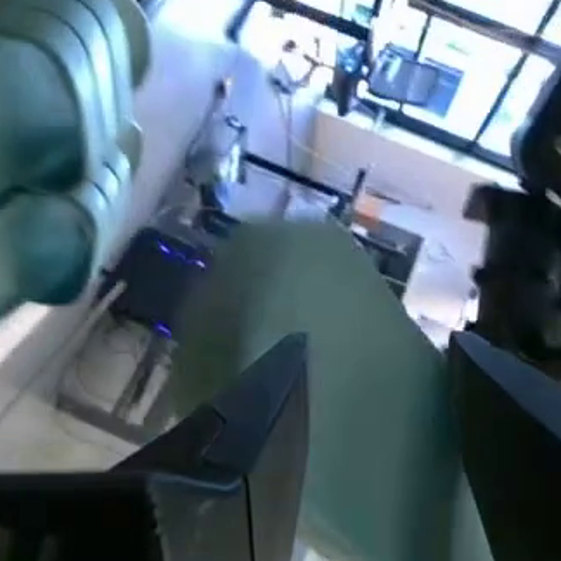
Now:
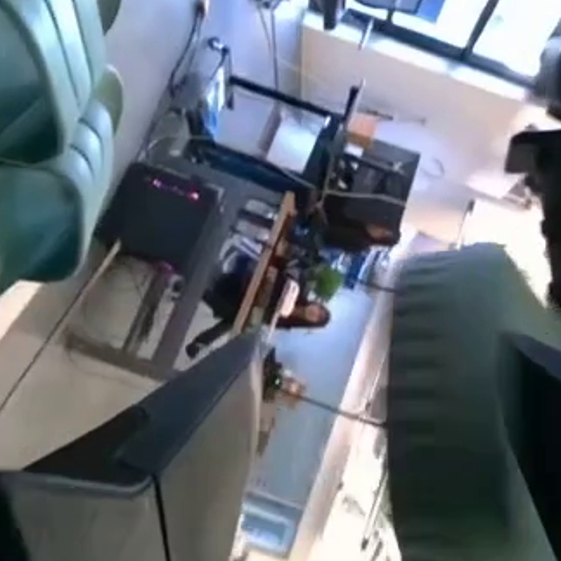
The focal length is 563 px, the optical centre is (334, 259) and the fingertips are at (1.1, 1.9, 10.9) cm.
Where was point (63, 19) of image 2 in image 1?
[100, 72]
